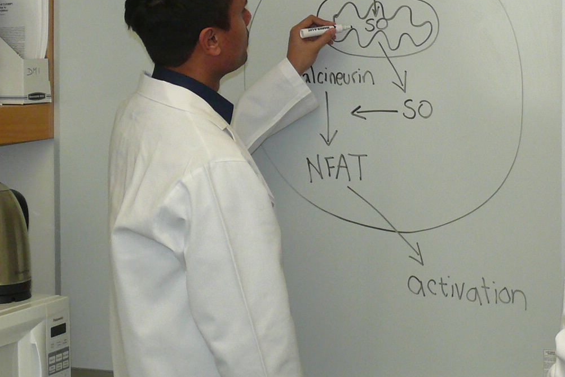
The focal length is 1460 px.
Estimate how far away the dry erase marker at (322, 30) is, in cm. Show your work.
Opposite edges: (299, 29), (352, 31)
Actual span across the view ≈ 11.5 cm
Apparent span = √((352 - 299)² + (31 - 29)²) = 53 px
Depth = focal length × actual span / apparent span = 1460 × 11.5 / 53 = 316.8 cm
